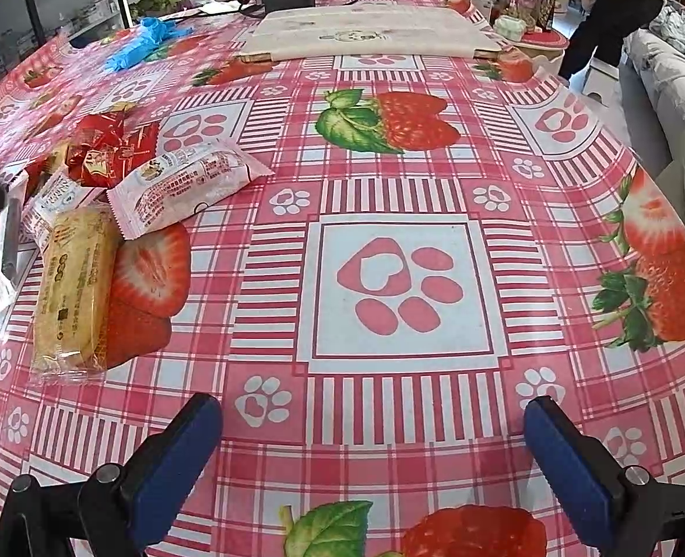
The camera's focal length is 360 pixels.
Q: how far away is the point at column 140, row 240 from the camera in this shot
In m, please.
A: 0.162 metres
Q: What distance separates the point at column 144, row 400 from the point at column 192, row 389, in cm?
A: 2.2 centimetres
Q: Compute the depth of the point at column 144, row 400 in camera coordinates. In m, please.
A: 0.116 metres
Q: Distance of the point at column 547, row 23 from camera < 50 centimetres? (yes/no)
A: no
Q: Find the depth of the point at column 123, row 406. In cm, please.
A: 11.4 centimetres
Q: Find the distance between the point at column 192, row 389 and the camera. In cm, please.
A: 11.8 centimetres
